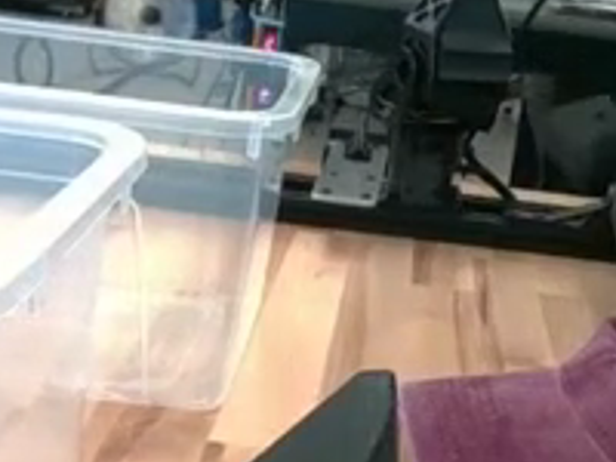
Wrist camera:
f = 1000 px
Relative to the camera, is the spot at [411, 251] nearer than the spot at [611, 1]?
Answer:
Yes
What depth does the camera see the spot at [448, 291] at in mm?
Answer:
Around 743 mm.
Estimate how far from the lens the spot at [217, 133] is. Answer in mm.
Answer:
The depth is 497 mm.
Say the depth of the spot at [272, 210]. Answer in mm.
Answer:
I'd say 541 mm.
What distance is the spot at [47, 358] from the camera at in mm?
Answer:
That's 351 mm.
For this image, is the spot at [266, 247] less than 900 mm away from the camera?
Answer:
Yes
